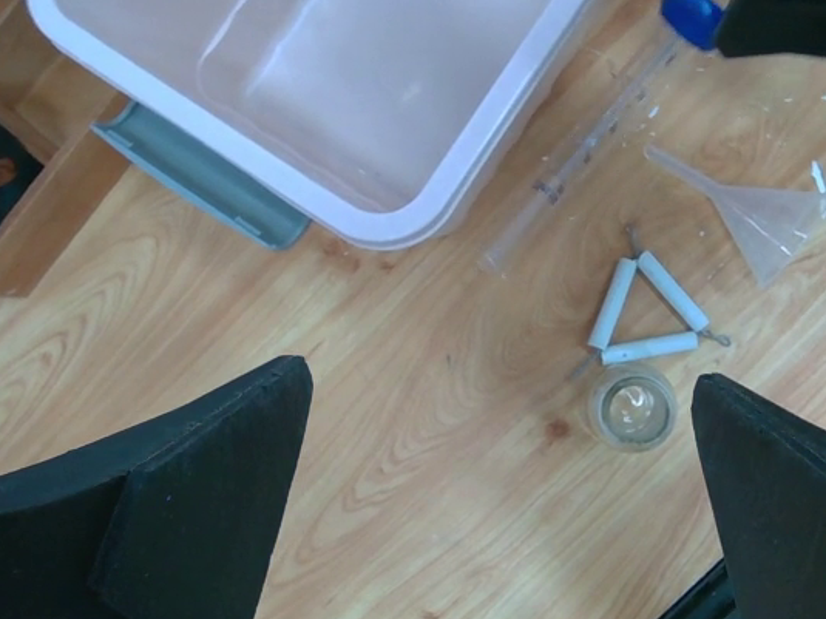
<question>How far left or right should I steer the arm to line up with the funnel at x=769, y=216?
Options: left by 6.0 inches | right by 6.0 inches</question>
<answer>right by 6.0 inches</answer>
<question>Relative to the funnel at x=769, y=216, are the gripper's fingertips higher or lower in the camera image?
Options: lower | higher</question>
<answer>lower</answer>
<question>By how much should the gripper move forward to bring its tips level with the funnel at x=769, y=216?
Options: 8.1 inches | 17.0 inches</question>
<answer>8.1 inches</answer>
